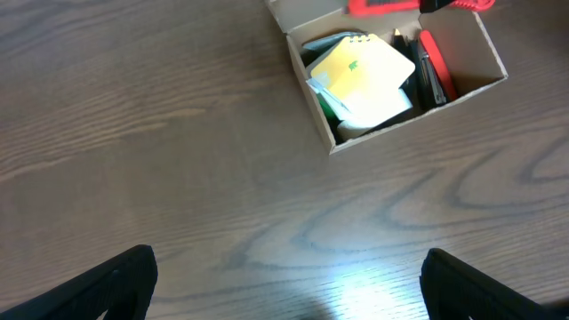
[request] Which is nearer to us in this shot, the box near (480, 44) or pixel (119, 270)?
[reply] Pixel (119, 270).
[request] Which is nearer to us in this shot, the notepad near (364, 71) or pixel (514, 201)?
[reply] The notepad near (364, 71).
[request] Which is nearer to us in this shot, pixel (340, 303) or pixel (132, 293)?
[reply] Pixel (132, 293).
[request] the depth at pixel (341, 191)?
[reply] 39.3 centimetres.
